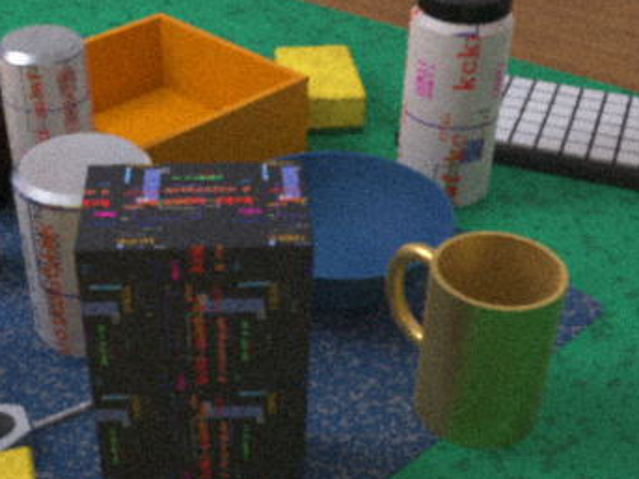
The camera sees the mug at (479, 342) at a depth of fifty centimetres.
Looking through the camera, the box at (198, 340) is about forty-two centimetres away.
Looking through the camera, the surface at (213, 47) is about eighty centimetres away.
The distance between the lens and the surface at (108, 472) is forty-six centimetres.
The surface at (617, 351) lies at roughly sixty-one centimetres from the camera.
